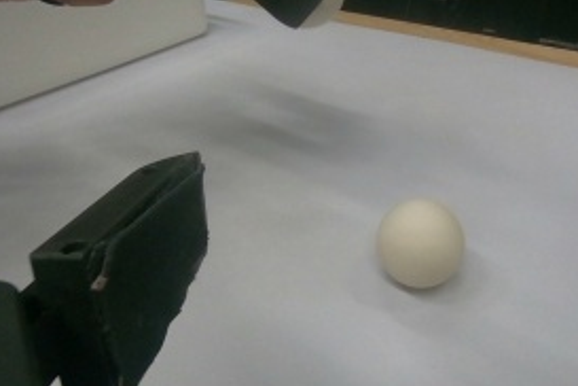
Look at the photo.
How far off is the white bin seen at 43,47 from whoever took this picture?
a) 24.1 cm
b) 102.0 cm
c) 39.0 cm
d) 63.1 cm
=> c) 39.0 cm
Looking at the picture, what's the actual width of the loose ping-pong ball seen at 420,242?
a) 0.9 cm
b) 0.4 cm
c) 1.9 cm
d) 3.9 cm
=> d) 3.9 cm
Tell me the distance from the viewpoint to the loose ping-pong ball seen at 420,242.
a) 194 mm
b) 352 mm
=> a) 194 mm
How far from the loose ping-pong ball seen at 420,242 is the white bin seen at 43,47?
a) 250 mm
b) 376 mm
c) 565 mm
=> b) 376 mm
